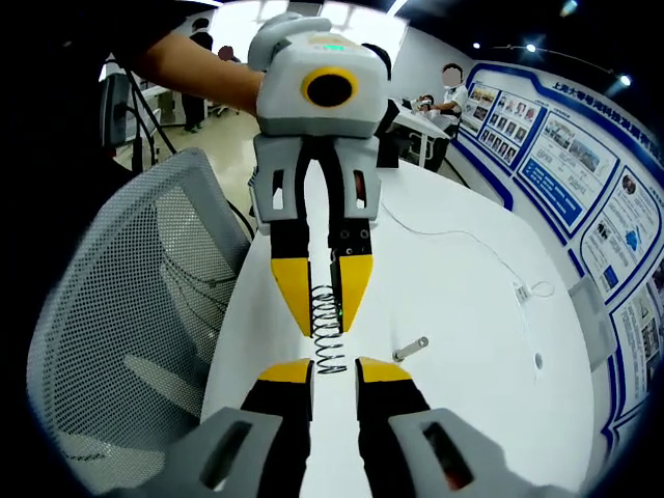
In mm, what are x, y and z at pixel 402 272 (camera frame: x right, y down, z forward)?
(107, 25, 342)

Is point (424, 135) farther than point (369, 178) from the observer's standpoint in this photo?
Yes

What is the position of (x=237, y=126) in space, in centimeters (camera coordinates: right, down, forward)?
(-149.0, -197.8, 264.4)

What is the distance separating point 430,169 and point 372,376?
269.6cm

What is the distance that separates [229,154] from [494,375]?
2.644 metres

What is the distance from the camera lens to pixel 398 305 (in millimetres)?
299

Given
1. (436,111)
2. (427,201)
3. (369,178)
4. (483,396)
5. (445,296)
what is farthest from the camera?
(436,111)

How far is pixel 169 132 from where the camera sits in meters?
2.250

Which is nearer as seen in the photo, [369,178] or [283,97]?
[283,97]

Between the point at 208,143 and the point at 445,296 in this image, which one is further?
the point at 208,143

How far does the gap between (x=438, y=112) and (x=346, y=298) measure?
2937mm

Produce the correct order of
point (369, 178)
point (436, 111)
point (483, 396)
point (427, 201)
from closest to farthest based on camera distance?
point (369, 178)
point (483, 396)
point (427, 201)
point (436, 111)

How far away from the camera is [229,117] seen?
289.7 centimetres

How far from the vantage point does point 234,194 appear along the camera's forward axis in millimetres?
1606

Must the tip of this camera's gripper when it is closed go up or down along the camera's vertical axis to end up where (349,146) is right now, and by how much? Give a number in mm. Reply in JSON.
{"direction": "up", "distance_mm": 135}

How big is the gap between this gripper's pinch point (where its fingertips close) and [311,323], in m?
0.029

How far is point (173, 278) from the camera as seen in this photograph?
0.201 metres

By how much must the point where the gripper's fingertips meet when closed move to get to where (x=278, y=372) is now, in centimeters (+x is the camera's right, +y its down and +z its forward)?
(-3.0, -0.9, -3.9)

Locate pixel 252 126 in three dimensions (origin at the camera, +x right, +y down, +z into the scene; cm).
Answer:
(-125.4, -197.8, 271.8)

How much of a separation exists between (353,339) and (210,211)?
238 millimetres

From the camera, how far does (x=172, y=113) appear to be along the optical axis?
2189 mm

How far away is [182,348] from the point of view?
0.200 meters

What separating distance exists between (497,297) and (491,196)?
290.8 cm

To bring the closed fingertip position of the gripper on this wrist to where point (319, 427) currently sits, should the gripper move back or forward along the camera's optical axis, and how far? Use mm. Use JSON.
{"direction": "forward", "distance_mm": 47}

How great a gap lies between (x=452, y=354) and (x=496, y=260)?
0.337m

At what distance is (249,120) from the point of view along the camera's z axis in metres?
2.887

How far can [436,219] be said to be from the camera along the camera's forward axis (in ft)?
1.590
